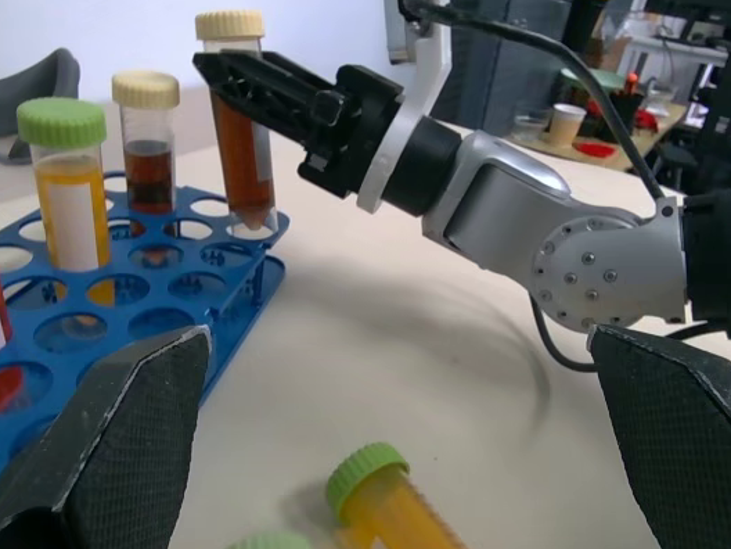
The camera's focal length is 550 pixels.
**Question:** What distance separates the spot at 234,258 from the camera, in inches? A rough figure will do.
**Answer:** 12 inches

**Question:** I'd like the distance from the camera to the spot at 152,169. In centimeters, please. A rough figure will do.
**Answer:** 31 centimeters

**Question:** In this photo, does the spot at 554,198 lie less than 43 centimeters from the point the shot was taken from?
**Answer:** yes

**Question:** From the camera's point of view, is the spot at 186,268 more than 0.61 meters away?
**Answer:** no

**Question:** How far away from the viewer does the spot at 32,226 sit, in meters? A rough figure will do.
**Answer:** 0.31 meters

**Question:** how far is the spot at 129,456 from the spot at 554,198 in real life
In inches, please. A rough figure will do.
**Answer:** 9 inches

